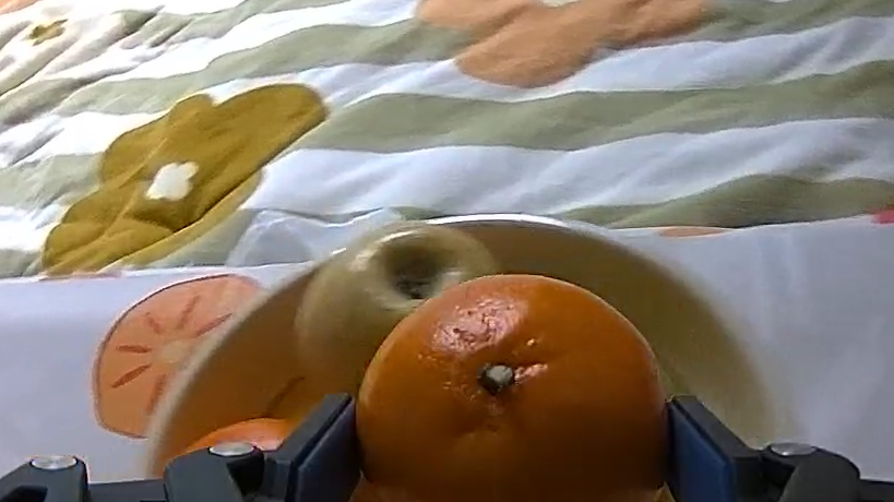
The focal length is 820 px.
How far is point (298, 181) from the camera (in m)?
0.65
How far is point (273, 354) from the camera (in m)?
0.28
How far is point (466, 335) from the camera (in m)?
0.13
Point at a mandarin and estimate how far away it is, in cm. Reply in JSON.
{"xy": [509, 416], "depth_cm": 11.9}
